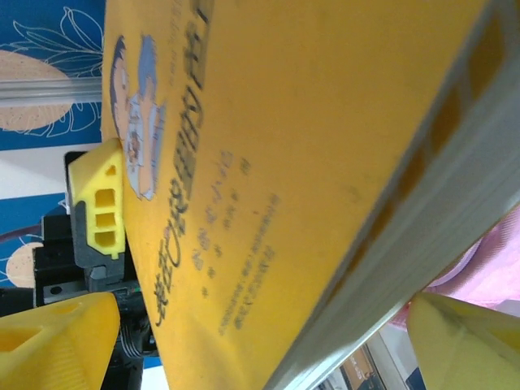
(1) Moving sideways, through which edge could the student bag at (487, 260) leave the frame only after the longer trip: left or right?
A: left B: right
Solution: A
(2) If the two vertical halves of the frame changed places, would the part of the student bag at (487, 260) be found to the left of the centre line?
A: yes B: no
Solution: A
